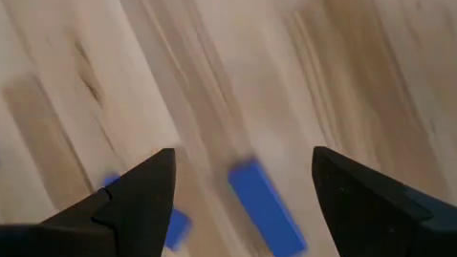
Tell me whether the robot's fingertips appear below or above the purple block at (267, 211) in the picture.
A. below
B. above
B
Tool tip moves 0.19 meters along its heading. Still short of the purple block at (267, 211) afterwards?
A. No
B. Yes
A
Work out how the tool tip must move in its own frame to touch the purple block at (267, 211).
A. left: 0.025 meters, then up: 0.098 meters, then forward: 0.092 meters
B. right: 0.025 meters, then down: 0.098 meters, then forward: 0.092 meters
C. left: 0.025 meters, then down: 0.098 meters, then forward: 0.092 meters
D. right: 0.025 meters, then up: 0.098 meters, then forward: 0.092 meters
B
